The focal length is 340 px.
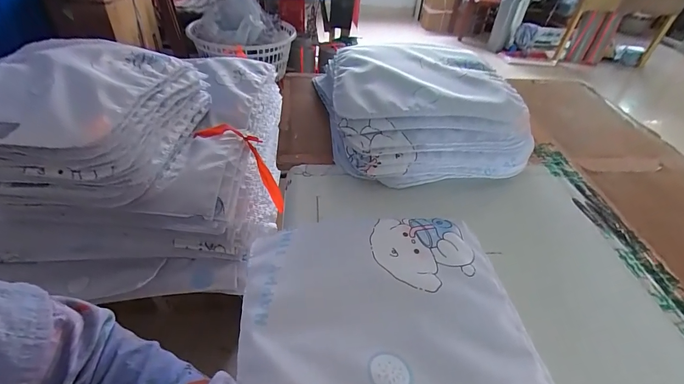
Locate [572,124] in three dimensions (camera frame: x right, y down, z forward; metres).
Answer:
(0.564, -0.165, 0.842)

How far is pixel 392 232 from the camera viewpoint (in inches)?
19.10

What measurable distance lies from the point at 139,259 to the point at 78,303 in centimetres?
53.2

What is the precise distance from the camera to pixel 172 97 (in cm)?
71.3

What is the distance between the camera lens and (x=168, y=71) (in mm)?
742

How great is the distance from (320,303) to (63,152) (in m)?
0.457

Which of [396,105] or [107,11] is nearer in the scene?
[396,105]

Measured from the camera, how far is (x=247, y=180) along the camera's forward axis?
0.843 m

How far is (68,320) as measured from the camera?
30.6 centimetres

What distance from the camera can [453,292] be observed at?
426 mm

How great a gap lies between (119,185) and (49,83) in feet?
0.708

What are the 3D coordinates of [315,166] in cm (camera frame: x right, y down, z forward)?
(-4.8, -4.6, 61.8)

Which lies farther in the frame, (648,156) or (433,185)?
(648,156)

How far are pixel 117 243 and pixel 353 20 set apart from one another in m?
1.870

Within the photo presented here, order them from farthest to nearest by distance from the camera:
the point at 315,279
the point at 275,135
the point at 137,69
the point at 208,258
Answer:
the point at 275,135 > the point at 208,258 > the point at 137,69 > the point at 315,279

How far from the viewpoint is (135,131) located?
1.978 feet

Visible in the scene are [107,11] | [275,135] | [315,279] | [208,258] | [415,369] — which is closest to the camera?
[415,369]

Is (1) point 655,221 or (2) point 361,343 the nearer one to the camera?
(2) point 361,343

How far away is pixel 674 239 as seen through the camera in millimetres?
547

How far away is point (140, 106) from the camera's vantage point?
0.621 metres

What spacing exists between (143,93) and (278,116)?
0.560 metres

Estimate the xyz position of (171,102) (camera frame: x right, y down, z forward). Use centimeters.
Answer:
(-35.1, -18.5, 70.8)
